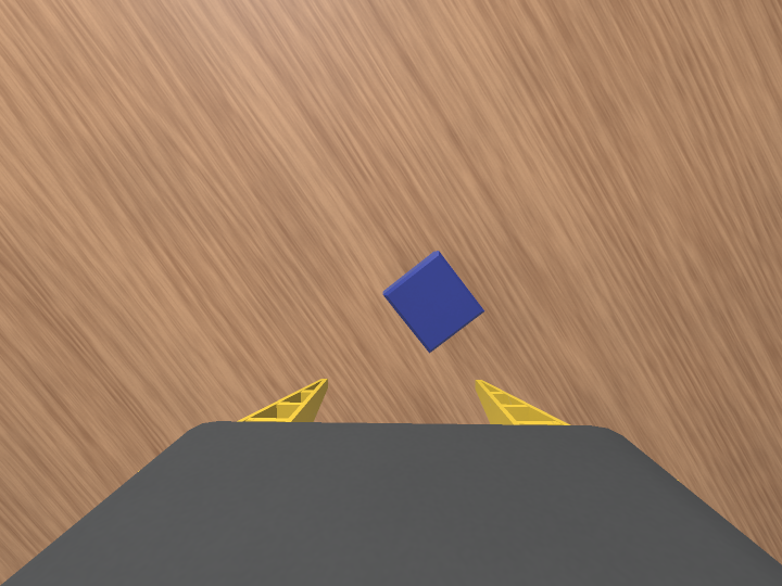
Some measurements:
Depth aside, aligning with the spot at x=451, y=111 needs a move of 2.1 cm right and 11.6 cm up.
The separation between the fingertips and the block near x=432, y=301 measures 3.8 cm.
The along-axis distance from the fingertips to the spot at x=451, y=111 works out to 1.4 cm.
From the wrist cam's viewpoint, getting the tool on the spot at x=313, y=187 means going up.
From the wrist cam's viewpoint, getting the tool on the spot at x=50, y=295 means going up.
For alignment with the spot at x=313, y=187, the direction of travel is left.
